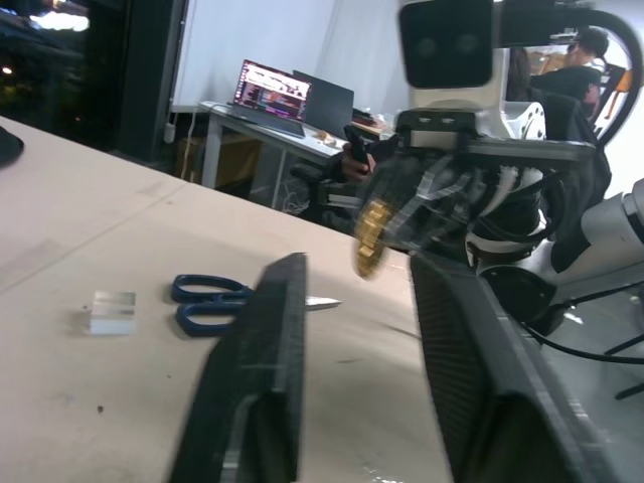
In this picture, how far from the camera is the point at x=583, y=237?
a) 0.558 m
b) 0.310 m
b) 0.310 m
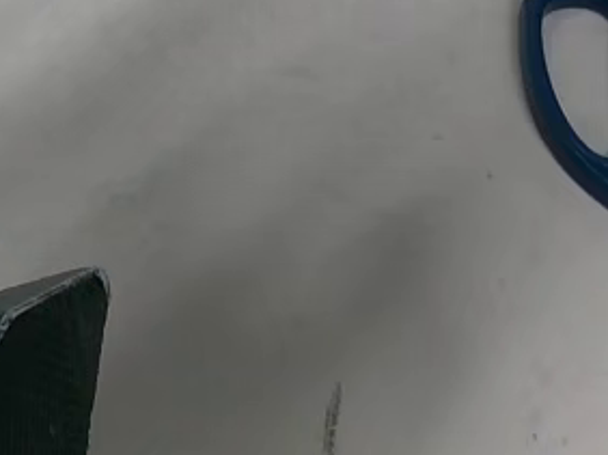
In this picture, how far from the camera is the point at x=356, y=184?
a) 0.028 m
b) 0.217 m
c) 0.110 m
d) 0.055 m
b) 0.217 m
